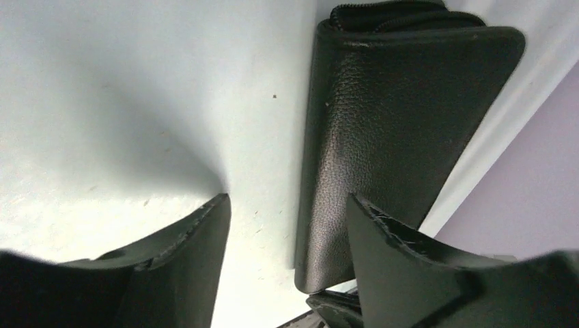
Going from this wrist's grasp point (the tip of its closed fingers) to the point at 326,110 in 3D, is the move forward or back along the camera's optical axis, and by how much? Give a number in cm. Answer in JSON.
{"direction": "back", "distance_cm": 1.9}

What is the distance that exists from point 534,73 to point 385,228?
45.1cm

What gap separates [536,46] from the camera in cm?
33.2

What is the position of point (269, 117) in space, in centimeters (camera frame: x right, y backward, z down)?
(-1.1, -14.0, -2.2)

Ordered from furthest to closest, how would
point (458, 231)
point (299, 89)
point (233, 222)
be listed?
point (458, 231) → point (233, 222) → point (299, 89)

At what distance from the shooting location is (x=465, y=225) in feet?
2.216

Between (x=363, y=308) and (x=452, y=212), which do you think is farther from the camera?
(x=452, y=212)

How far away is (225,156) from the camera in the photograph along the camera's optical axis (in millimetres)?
137

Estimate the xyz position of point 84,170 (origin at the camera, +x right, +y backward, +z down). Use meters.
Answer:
(-0.071, -0.100, 0.002)

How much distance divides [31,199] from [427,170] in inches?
8.33

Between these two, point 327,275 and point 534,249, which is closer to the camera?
point 327,275

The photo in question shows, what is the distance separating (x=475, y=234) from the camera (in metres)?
0.662

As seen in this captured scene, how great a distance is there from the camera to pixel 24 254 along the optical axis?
4.13 inches

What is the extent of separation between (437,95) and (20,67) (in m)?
0.169

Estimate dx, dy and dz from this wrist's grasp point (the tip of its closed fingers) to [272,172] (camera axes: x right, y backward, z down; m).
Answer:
(-0.009, -0.017, -0.014)

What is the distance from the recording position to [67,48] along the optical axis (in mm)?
79

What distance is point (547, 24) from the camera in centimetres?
31.3

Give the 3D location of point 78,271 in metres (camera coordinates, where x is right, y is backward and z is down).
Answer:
(-0.033, -0.044, 0.016)

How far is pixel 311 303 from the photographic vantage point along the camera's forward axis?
0.284 metres

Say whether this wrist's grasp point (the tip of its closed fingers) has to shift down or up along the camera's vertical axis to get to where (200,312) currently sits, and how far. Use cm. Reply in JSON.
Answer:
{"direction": "down", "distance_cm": 3.2}

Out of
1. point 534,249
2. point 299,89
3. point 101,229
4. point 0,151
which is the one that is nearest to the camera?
point 0,151

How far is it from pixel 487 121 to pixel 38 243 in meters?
0.455

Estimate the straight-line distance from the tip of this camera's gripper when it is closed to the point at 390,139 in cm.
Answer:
6.5

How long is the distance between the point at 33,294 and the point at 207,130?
0.289 ft

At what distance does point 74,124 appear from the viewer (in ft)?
0.297

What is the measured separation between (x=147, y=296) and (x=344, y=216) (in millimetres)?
150

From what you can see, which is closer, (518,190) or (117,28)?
(117,28)
